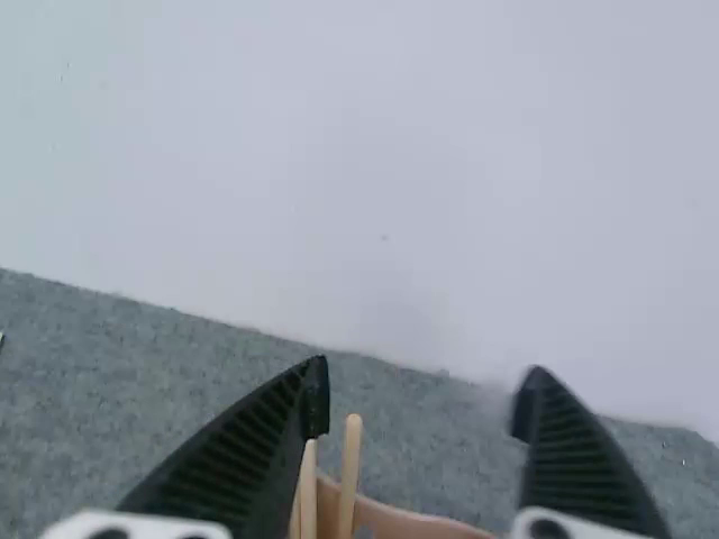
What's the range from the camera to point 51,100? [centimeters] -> 39.0cm
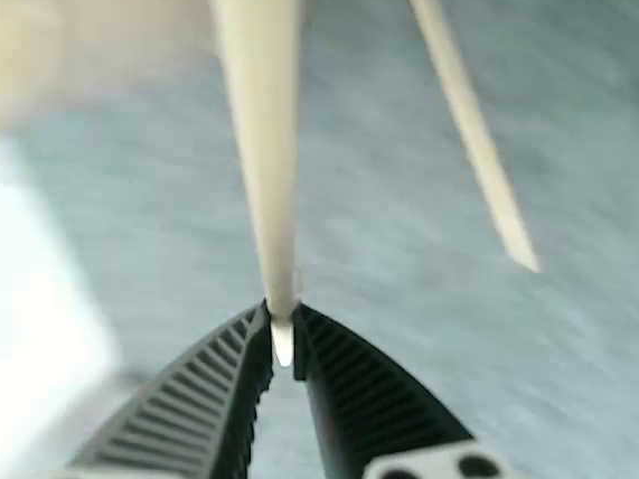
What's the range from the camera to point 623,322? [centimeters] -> 24.3cm
